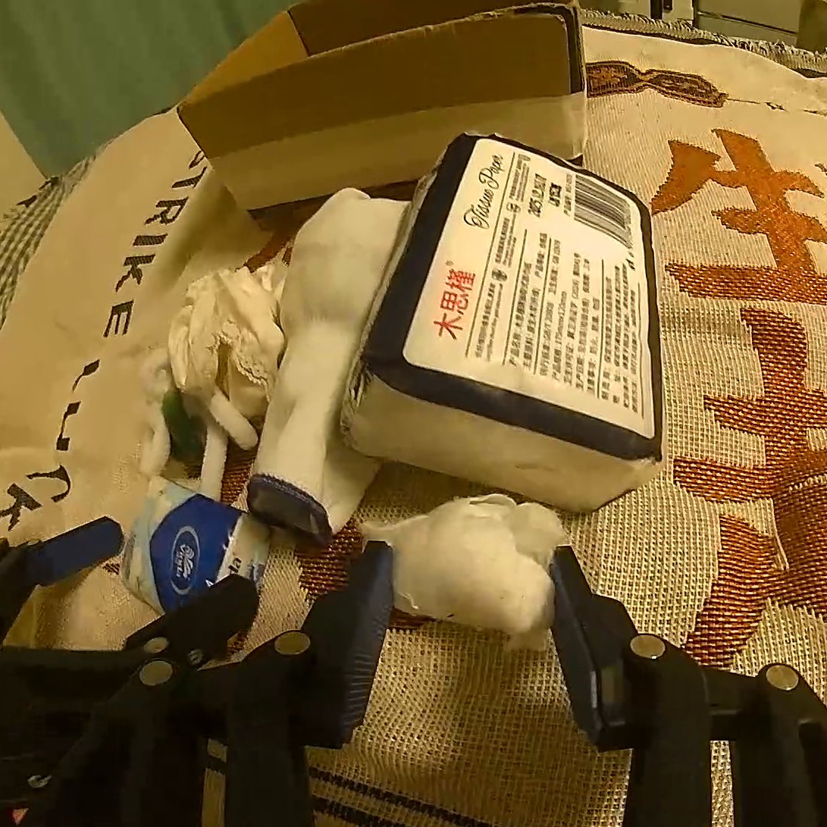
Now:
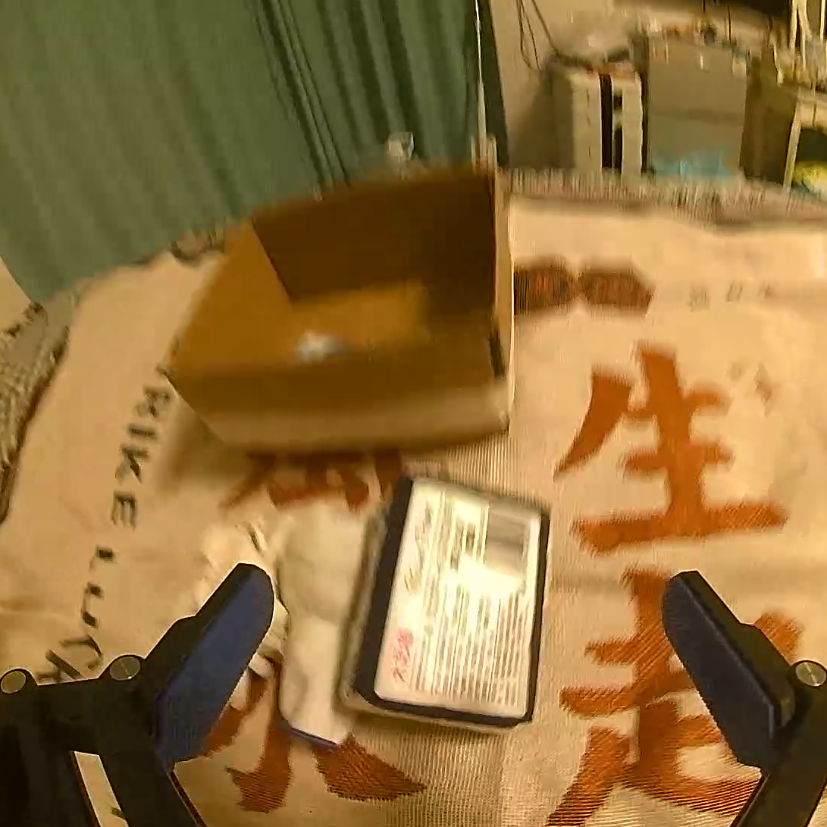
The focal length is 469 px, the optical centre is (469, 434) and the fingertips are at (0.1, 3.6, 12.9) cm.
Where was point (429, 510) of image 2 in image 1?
[498, 158]
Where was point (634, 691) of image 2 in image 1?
[767, 475]
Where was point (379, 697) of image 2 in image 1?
[411, 366]
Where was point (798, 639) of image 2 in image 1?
out of view
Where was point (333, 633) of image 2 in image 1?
[345, 339]
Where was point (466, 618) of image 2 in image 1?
[556, 272]
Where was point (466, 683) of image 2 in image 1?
[562, 358]
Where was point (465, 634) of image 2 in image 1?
[556, 290]
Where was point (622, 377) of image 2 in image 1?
[705, 145]
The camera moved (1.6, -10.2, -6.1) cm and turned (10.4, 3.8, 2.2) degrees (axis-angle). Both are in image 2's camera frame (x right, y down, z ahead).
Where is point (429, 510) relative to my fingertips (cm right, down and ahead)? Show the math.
Match in image 1: (498, 158)
Lens distortion: too large to triangulate
Depth by eye ≈ 21.4 cm
Right of the camera = (x − centre x) × depth ÷ focal length = (429 − 469) × 21.4 ÷ 469 = -1.8 cm
Down from the camera = (y − centre y) × depth ÷ focal length = (510 − 434) × 21.4 ÷ 469 = 3.5 cm
Offset = (right, down, depth) − fingertips = (-1.8, 3.5, 21.4) − (0.1, 3.6, 12.9) = (-1.9, -0.1, 8.5) cm
If I closed now, would that point be between the fingertips? no
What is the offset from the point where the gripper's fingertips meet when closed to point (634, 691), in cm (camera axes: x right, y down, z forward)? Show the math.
Match in image 1: (767, 475)
Lens distortion: too large to triangulate
Depth by eye ≈ 21.2 cm
Right of the camera ≈ 8.9 cm
Down from the camera ≈ 13.8 cm
Offset = (right, down, depth) − fingertips = (8.9, 13.8, 21.2) − (0.1, 3.6, 12.9) = (8.8, 10.2, 8.3) cm
If I closed now, would that point be between the fingertips? no
